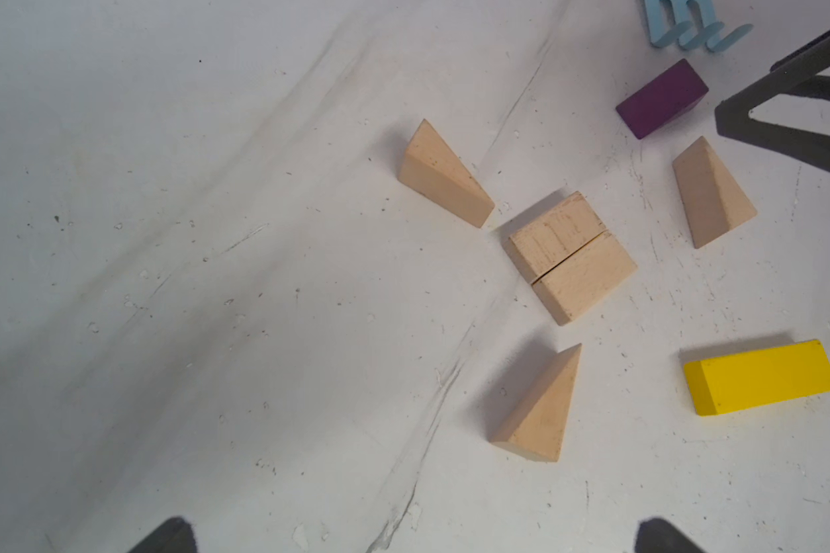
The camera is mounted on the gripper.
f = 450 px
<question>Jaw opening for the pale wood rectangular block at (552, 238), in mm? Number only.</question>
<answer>28</answer>
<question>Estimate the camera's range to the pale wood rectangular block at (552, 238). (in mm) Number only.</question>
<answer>269</answer>
